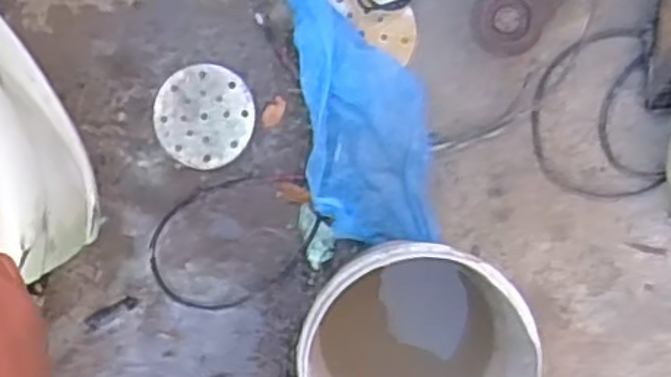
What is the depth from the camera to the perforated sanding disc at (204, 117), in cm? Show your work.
Edge pixels: (204, 63), (204, 171)
Actual span across the view ~ 15.0 cm
Span in the image = 171 - 63 = 108 px
Focal length ~ 850 px
Depth = focal length * actual span / span in the image = 850 * 15.0 / 108 = 118.1 cm
